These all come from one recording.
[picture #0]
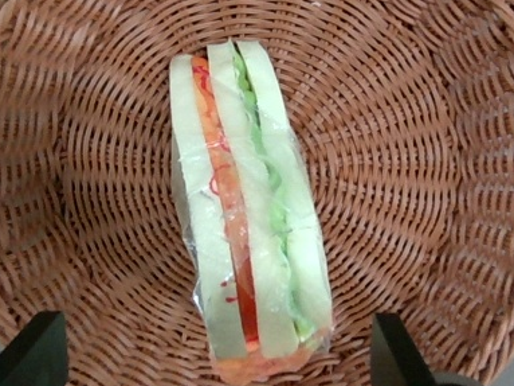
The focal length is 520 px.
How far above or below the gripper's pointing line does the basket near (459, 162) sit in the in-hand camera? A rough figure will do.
up by 3 centimeters
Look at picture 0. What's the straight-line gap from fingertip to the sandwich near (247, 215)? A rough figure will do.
4 centimeters
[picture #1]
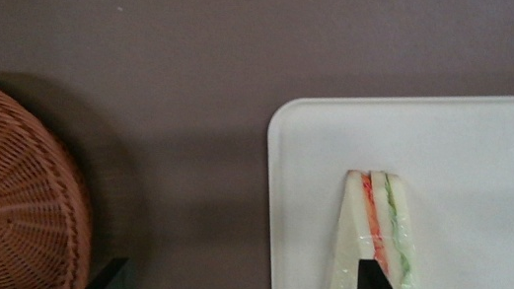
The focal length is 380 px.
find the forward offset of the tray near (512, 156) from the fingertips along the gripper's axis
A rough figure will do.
17 centimeters
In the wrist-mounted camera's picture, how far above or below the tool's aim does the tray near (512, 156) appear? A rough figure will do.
up by 1 centimeter
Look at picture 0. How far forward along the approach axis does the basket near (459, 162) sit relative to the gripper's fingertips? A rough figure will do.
12 centimeters
